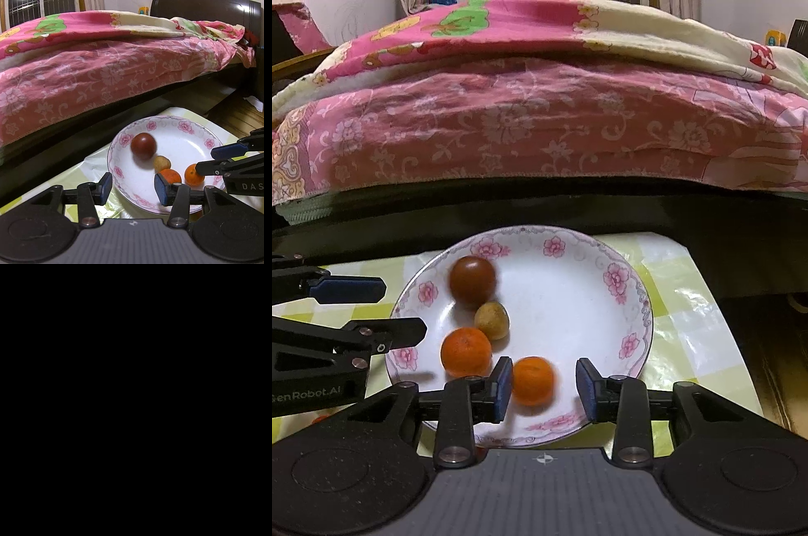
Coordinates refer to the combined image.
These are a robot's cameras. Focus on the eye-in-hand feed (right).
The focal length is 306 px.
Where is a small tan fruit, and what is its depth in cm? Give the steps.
Position in the image: (492, 320)
Edge pixels: (480, 308), (508, 335)
Span in pixels = √((508 − 480)² + (335 − 308)²) = 39 px
Actual span ≈ 2.7 cm
Distance = focal length × actual span / span in pixels = 306 × 2.7 / 39 = 21.2 cm
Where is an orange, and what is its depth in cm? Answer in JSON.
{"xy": [533, 380], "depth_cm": 16.9}
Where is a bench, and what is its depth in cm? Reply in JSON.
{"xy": [689, 330], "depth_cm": 21.2}
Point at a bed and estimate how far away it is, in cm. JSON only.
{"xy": [545, 123], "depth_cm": 23.0}
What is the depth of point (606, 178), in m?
0.26
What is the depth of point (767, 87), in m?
0.22
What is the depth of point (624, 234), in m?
0.28
